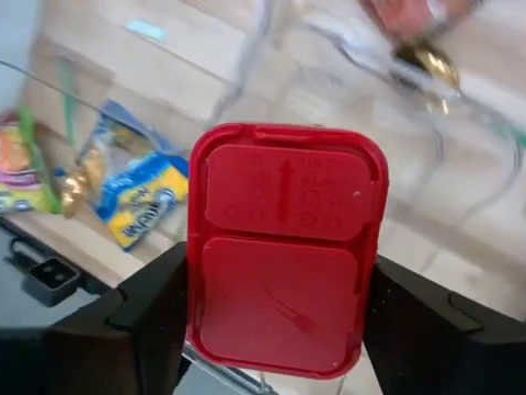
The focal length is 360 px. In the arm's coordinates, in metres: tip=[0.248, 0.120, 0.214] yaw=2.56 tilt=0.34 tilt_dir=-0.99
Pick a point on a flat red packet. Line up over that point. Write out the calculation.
Flat red packet: pixel (284, 247)
Going straight down, the gripper lands at: (273, 259)
Offset right in the picture: about 0.007 m
Offset up in the picture: about 0.012 m
Picture right, in the arm's axes = (cos(yaw), sin(yaw)) = (cos(2.56), sin(2.56)) = (-0.836, 0.549)
Picture up, in the arm's axes = (-sin(yaw), cos(yaw)) = (-0.549, -0.836)
Move = offset right * picture right + offset up * picture up = 0.007 * (-0.836, 0.549) + 0.012 * (-0.549, -0.836) = (-0.012, -0.006) m
Target = tip + move = (0.248, 0.120) + (-0.012, -0.006) = (0.236, 0.114) m
Distance to move = sqrt((-0.012)^2 + (-0.006)^2) = 0.013 m
Lined up before the move (within 0.02 m)? 0.013 < 0.02, so yes
